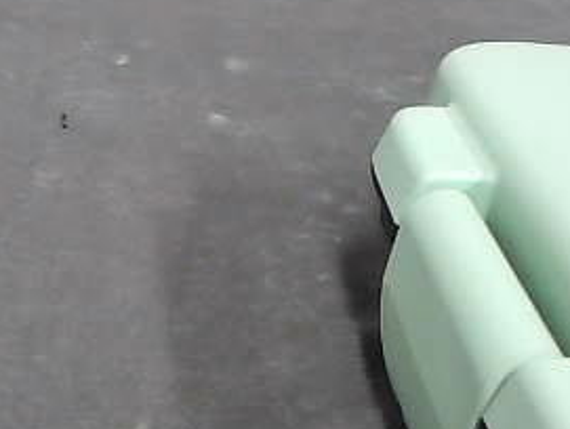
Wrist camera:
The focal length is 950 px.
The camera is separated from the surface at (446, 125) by 310 millimetres.
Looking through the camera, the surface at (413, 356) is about 271 millimetres away.
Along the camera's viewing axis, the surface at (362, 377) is 321 millimetres out.
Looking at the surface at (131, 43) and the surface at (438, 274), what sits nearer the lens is the surface at (438, 274).
